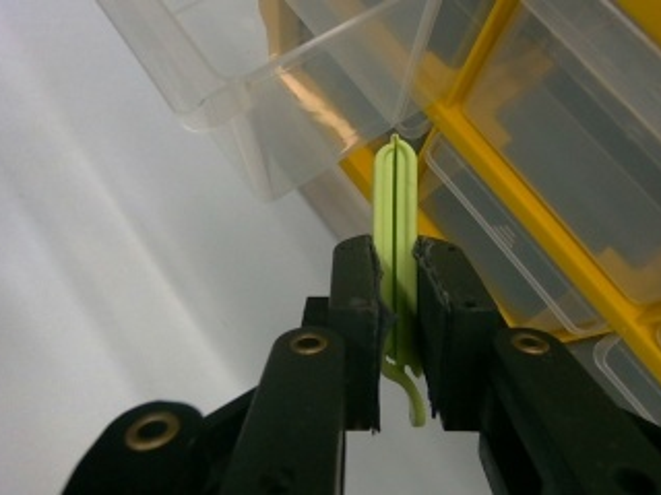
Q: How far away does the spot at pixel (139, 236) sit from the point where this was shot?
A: 11.6 inches
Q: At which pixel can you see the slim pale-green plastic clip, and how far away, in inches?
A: (395, 221), 3.5 inches
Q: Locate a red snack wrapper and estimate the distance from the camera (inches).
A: I can't find the red snack wrapper in this picture.
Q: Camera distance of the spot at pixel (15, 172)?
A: 11.9 inches
